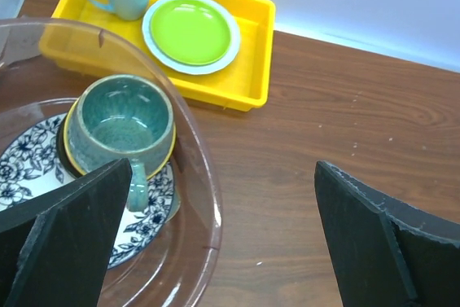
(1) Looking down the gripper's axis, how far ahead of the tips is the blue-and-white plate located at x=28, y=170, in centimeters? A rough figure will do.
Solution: 13 centimeters
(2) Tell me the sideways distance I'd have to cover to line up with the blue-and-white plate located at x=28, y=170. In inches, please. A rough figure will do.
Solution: left: 10 inches
